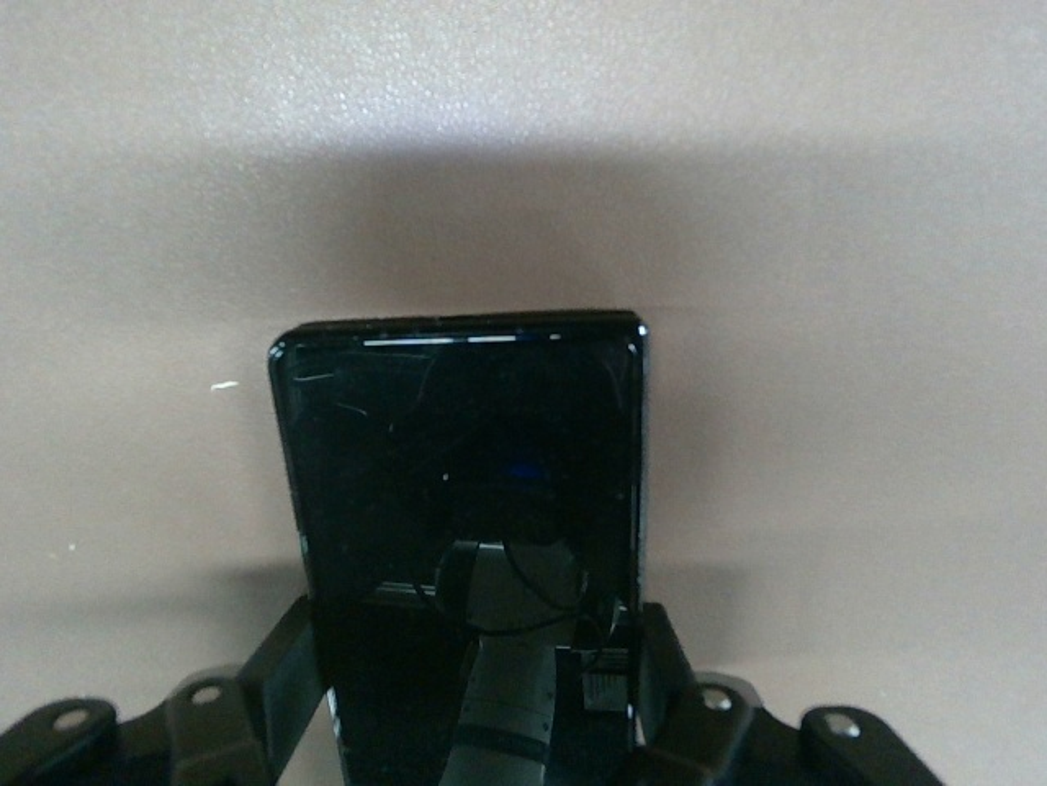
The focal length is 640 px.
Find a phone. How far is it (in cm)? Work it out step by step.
Location: (463, 451)
Edge pixels: (301, 548), (642, 548)
Apparent span = 642 - 301 = 341 px
Actual span ≈ 6.8 cm
Depth = focal length * actual span / apparent span = 640 * 6.8 / 341 = 12.8 cm
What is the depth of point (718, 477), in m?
0.137
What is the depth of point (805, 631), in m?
0.151
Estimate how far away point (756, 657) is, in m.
0.153
